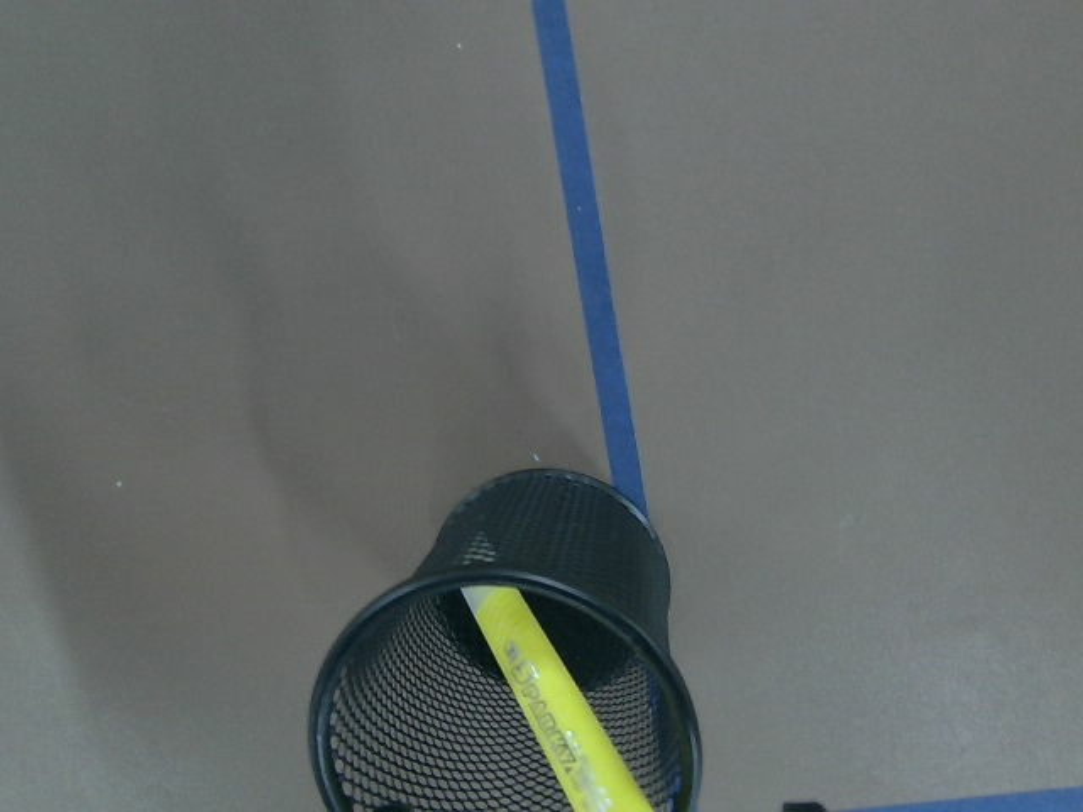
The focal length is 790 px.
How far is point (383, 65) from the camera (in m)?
0.245
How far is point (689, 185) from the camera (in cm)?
24.2
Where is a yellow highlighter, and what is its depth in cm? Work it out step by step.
Position in the image: (596, 779)
Edge pixels: (527, 718), (578, 687)
Apparent size = √((578 - 527)² + (718 - 687)²) = 60 px
True size ≈ 1.4 cm
Distance from the camera = focal length × true size / apparent size = 790 × 1.4 / 60 = 18.4 cm
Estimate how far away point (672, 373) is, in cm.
25.4
